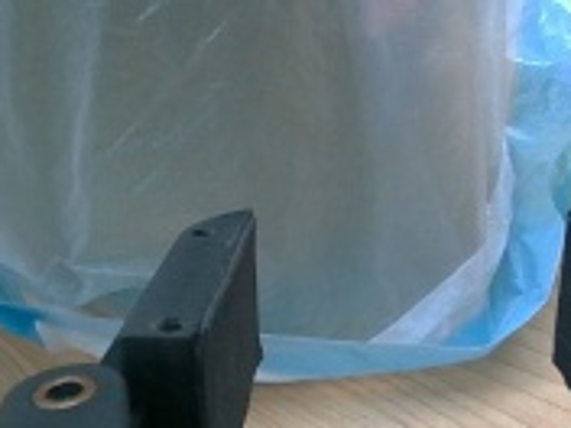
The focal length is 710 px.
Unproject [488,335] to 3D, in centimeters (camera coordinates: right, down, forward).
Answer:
(5.9, 3.6, 20.1)

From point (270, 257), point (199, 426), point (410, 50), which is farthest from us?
point (270, 257)

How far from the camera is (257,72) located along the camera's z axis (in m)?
0.181

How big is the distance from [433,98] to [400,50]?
16mm

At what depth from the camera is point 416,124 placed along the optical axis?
7.41 inches

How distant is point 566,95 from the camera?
0.201 metres

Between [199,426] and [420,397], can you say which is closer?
[199,426]

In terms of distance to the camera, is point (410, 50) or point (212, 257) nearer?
point (212, 257)

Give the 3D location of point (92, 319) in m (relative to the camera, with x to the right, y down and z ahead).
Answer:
(-0.059, 0.033, 0.224)

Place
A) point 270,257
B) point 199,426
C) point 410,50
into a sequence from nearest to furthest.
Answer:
point 199,426 < point 410,50 < point 270,257

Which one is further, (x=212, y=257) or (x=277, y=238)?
(x=277, y=238)

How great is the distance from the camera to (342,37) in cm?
17.7

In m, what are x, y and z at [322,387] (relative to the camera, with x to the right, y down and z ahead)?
(0.013, 0.058, 0.235)

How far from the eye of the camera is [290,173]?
7.64 inches

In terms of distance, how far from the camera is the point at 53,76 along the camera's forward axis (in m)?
0.189

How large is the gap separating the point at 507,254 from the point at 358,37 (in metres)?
0.080

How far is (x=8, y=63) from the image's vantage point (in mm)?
188

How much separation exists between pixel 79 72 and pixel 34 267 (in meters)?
0.067

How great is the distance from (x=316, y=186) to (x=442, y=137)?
0.037m

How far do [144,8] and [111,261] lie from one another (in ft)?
0.250

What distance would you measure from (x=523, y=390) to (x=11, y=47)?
17.1 centimetres

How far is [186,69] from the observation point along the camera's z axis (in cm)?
18.3

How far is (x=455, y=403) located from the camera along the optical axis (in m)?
0.209
